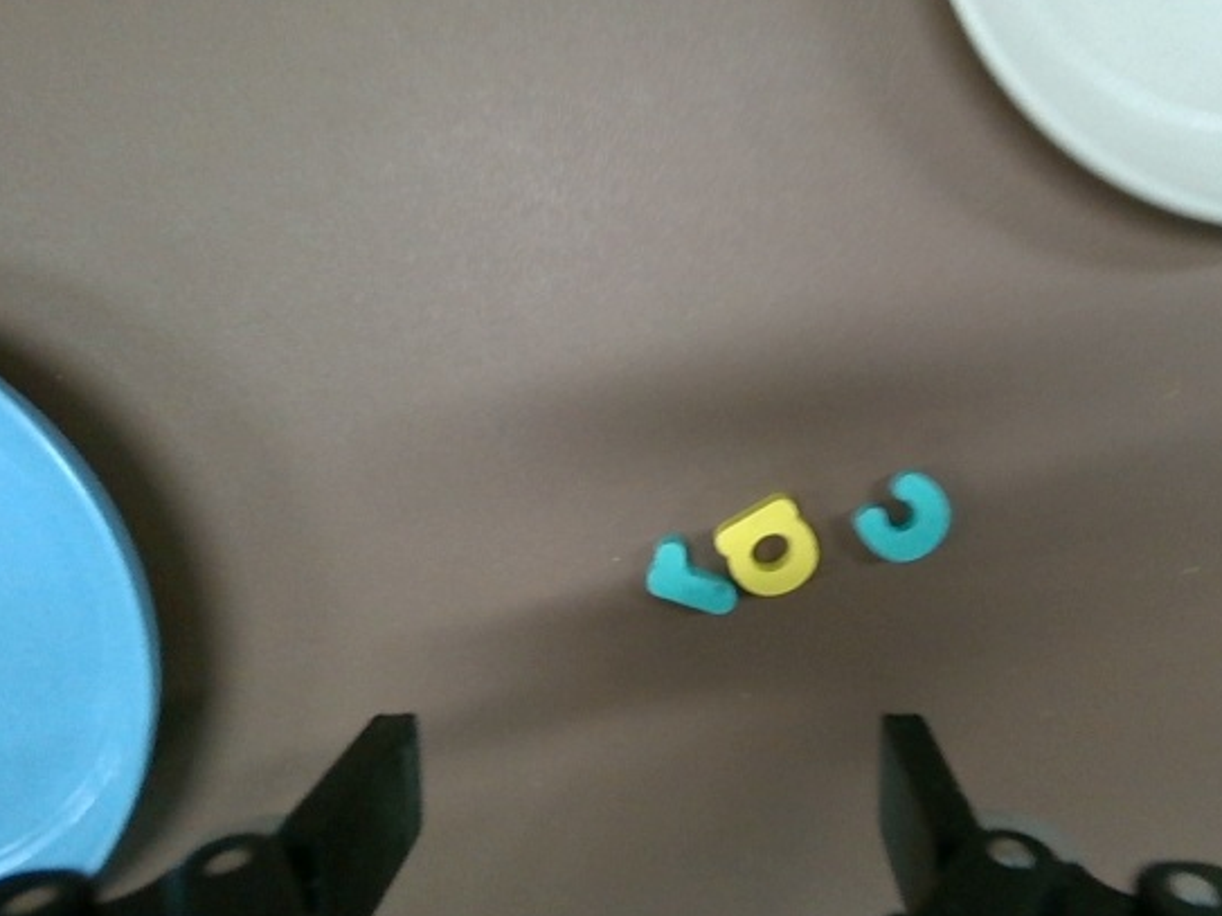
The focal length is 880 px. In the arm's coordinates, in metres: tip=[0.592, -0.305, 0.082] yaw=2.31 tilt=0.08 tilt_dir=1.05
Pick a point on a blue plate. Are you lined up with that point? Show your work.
Blue plate: pixel (70, 660)
Going straight down, the gripper lands at: (660, 582)
Gap right in the image ≈ -0.167 m
Gap up in the image ≈ -0.017 m
Image right, in the arm's axes = (cos(yaw), sin(yaw)) = (cos(2.31), sin(2.31)) = (-0.674, 0.739)
Image up, in the arm's axes = (-sin(yaw), cos(yaw)) = (-0.739, -0.674)
Move = gap right × image right + gap up × image up = -0.167 × (-0.674, 0.739) + (-0.017) × (-0.739, -0.674) = (0.125, -0.112) m
Target = tip + move = (0.592, -0.305) + (0.125, -0.112) = (0.717, -0.417) m
Distance to move = √(0.125² + (-0.112)²) = 0.168 m
Lined up (within 0.02 m)? 0.168 ≥ 0.02, so no
